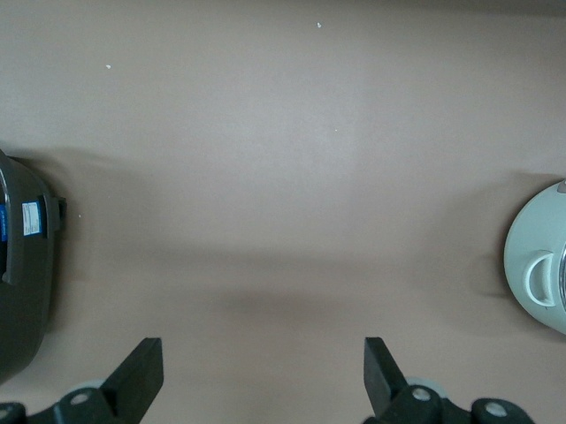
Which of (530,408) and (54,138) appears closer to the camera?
(54,138)

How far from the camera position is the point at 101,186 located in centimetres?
55.7

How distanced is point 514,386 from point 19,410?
71.5 centimetres

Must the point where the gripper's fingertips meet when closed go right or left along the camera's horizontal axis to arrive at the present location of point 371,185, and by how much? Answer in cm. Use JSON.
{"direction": "right", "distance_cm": 14.9}

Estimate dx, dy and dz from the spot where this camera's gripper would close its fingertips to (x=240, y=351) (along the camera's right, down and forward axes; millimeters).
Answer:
(-67, 168, 416)

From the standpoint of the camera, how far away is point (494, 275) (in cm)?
56.6

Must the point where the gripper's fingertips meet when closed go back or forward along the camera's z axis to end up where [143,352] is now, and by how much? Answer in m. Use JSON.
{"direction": "back", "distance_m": 0.026}

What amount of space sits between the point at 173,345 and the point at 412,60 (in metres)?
0.610

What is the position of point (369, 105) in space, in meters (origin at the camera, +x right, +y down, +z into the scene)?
(0.133, -0.175, 0.543)

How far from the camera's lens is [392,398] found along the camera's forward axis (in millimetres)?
114

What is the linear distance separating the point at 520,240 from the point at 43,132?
0.766m

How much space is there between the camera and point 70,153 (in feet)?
1.812

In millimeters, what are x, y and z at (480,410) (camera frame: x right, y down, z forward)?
(55, 55, 96)

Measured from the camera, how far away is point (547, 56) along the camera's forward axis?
0.534m

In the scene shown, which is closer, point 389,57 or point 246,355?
point 389,57

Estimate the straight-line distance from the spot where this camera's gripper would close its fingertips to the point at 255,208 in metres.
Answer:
0.403

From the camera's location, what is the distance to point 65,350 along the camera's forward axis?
22.92 inches

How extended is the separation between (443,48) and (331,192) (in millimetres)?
286

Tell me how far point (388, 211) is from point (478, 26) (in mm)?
321

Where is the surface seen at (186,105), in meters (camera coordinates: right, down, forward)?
(-0.159, -0.176, 0.545)

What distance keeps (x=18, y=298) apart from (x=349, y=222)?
1.600 feet

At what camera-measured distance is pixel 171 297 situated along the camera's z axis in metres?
0.573

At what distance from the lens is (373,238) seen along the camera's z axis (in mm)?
562

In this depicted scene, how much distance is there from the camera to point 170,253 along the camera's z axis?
56.6 cm
